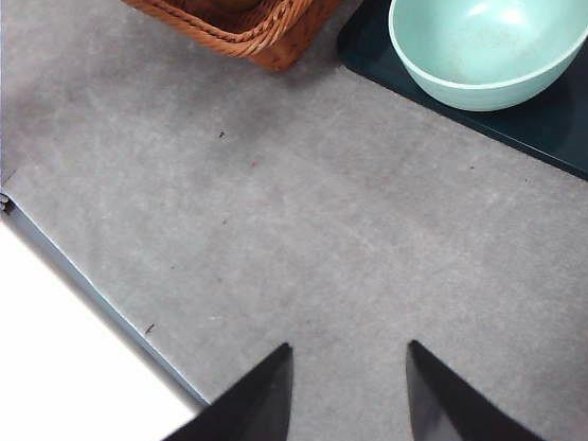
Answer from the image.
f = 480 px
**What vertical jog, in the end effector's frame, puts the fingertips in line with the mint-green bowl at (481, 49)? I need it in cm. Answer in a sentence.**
The TCP, moving up or down in the end effector's frame to center on the mint-green bowl at (481, 49), needs to go 8 centimeters up.

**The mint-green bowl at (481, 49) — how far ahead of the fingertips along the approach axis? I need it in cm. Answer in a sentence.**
The mint-green bowl at (481, 49) lies ahead of the gripper tips, along the gripper axis, by 26 centimeters.

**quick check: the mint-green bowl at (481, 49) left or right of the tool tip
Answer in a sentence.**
With the gripper as reference, the mint-green bowl at (481, 49) sits to the right.

